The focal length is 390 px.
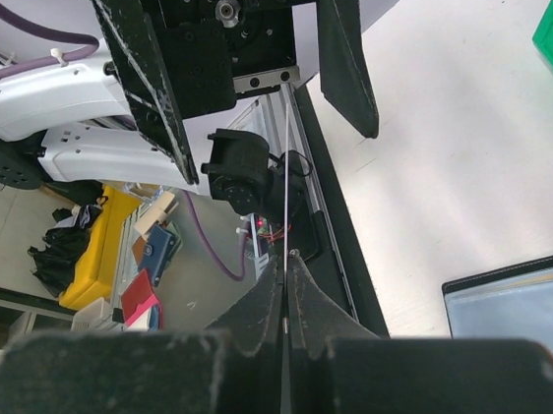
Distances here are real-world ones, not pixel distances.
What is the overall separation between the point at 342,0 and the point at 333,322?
166 mm

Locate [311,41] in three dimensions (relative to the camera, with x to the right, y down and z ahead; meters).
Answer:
(0.065, -0.302, 0.707)

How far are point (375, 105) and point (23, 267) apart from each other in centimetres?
276.5

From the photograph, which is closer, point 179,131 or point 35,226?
point 179,131

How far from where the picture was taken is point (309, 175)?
1.830 ft

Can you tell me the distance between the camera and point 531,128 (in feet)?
1.171

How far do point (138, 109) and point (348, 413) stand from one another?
0.204 meters

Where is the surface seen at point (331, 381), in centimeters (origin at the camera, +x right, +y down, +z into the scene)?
(0.5, 1.5, 3.2)

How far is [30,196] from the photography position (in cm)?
266.9

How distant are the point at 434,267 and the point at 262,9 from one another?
0.281 metres

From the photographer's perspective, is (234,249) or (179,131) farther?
(234,249)

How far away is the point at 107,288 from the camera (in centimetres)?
224.9

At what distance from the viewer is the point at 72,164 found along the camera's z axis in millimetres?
449

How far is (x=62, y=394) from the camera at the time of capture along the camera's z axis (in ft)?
0.100

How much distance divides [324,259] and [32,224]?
8.800 feet

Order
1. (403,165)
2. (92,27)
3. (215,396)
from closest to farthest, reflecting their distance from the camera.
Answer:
1. (215,396)
2. (403,165)
3. (92,27)

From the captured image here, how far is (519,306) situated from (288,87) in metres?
0.548

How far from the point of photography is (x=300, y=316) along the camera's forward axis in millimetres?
86

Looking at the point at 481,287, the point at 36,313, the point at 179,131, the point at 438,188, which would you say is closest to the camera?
the point at 179,131

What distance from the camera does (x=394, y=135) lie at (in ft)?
1.575

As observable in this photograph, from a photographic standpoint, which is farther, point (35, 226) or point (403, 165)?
point (35, 226)

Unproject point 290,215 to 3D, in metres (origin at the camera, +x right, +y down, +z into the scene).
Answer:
(0.020, 0.012, 0.522)

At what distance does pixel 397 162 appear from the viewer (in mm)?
459
